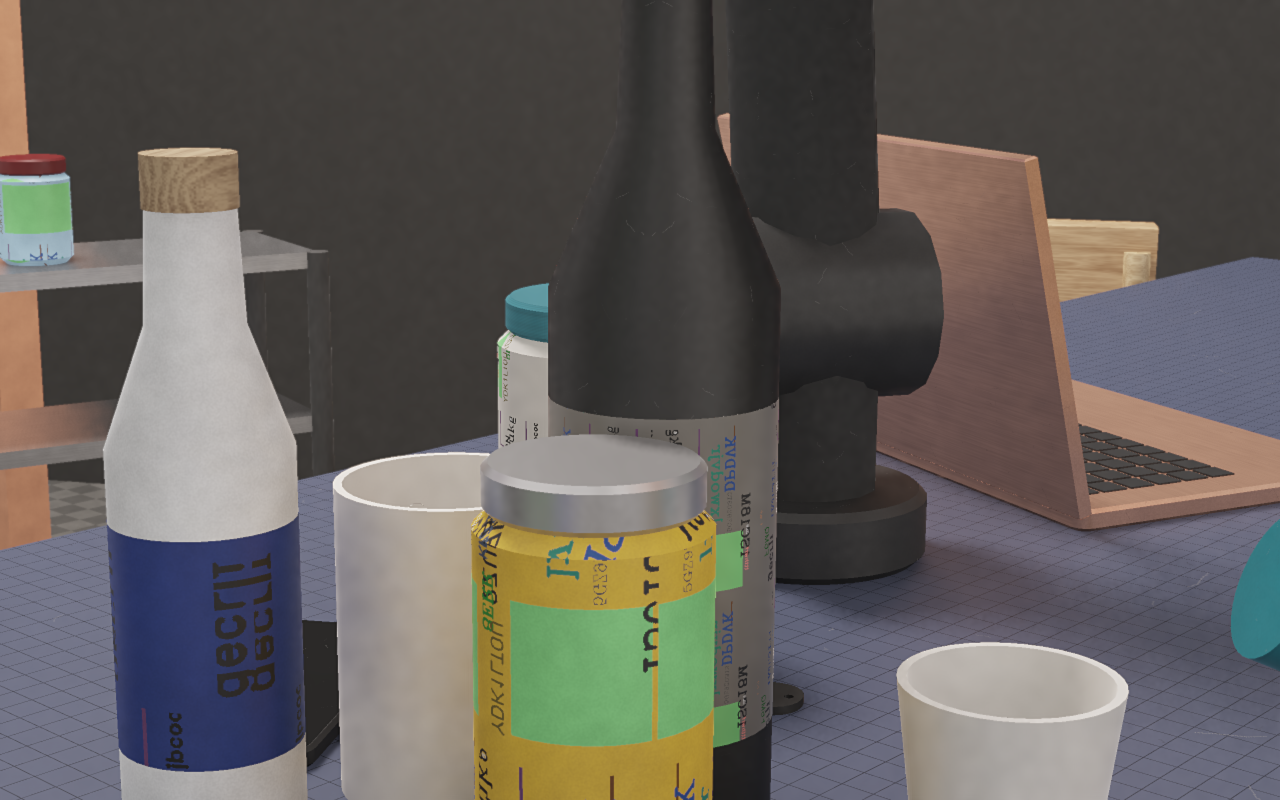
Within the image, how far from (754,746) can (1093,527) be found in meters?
0.432

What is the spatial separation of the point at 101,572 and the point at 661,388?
444mm

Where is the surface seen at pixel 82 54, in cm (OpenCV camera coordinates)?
(-116.2, -72.0, 414.3)

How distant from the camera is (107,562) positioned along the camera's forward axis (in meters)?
0.977

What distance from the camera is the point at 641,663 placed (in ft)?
1.850

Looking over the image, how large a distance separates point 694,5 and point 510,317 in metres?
0.235

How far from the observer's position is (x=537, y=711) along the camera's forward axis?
0.567m

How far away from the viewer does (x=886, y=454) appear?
3.923 ft

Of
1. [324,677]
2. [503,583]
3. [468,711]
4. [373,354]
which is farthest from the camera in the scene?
[373,354]

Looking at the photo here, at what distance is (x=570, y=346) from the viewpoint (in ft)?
2.062

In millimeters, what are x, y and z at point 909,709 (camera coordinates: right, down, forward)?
(79, 90, 579)

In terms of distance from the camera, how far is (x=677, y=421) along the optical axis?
619 millimetres

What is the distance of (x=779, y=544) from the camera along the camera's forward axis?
0.942 m

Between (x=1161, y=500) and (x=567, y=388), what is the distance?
524mm

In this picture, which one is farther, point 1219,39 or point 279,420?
point 1219,39

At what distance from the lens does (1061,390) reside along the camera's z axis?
3.319ft

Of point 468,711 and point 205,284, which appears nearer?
point 205,284

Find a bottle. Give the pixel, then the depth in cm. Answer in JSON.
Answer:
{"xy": [202, 515], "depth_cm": 60.7}
